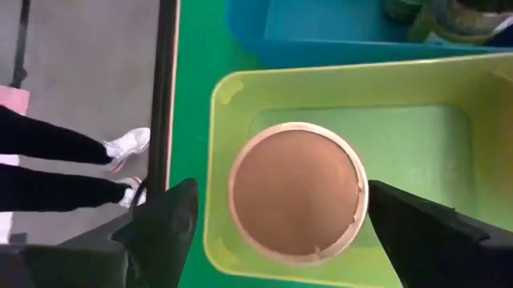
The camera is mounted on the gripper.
I want to know how far the yellow-green tray is from the camera.
[A] 18.9 centimetres
[B] 133.8 centimetres
[C] 36.2 centimetres
[D] 69.6 centimetres
A
gripper aperture needed for the tan-top jar?
[A] 5.1 centimetres
[B] 2.3 centimetres
[C] 3.4 centimetres
A
What's the range from the camera to the tan-top jar?
[A] 58.1 centimetres
[B] 17.3 centimetres
[C] 31.7 centimetres
[D] 9.4 centimetres
D
